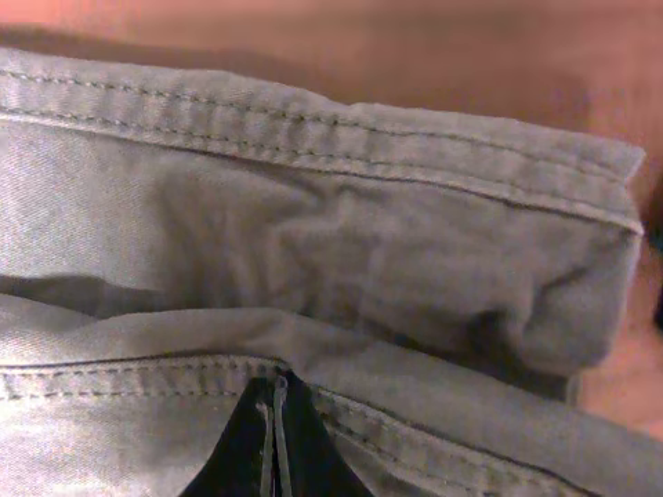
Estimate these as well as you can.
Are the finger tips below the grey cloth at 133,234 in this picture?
Yes
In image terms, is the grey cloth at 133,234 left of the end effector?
Yes
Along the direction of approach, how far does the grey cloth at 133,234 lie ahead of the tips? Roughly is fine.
1 in
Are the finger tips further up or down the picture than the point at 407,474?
Up
